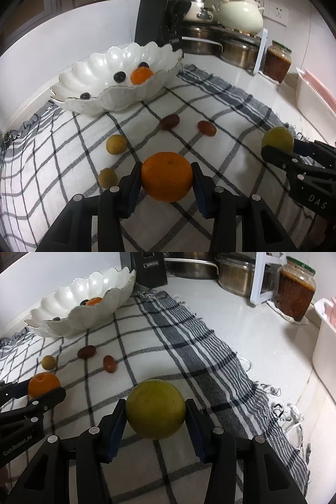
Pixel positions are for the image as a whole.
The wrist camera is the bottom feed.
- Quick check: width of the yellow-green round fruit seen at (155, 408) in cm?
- 4.4 cm
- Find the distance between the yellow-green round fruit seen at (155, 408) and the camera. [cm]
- 9.6 cm
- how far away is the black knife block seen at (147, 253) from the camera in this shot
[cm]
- 30.0 cm
